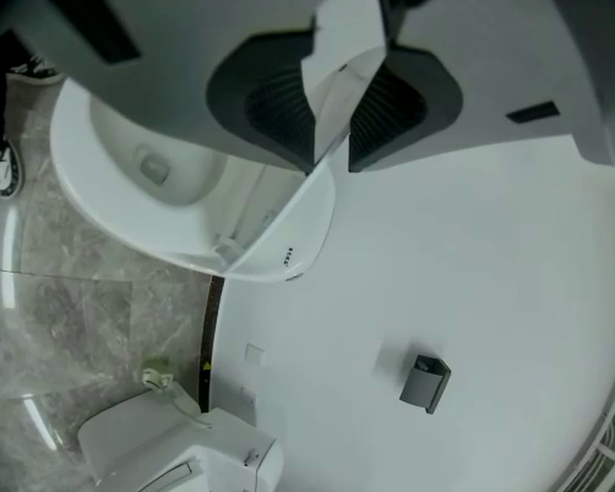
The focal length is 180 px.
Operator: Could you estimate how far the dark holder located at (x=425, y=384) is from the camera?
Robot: Around 430 millimeters.
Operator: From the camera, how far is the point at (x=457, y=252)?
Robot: I'd say 555 millimeters.
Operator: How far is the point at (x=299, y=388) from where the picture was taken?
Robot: The point at (x=299, y=388) sits about 666 millimeters away.
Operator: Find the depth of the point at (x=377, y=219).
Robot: That's 687 millimeters.
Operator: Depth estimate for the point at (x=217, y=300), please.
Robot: That's 890 millimeters.
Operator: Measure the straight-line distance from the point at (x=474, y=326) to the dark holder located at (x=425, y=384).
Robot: Roughly 288 millimeters in a straight line.
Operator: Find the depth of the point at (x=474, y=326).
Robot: The camera is 478 millimeters from the point at (x=474, y=326).
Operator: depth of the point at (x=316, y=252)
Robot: Depth: 474 millimeters.
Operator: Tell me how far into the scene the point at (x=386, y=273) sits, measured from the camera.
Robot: Maybe 638 millimeters.
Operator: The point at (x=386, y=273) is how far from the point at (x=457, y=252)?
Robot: About 286 millimeters, straight-line.
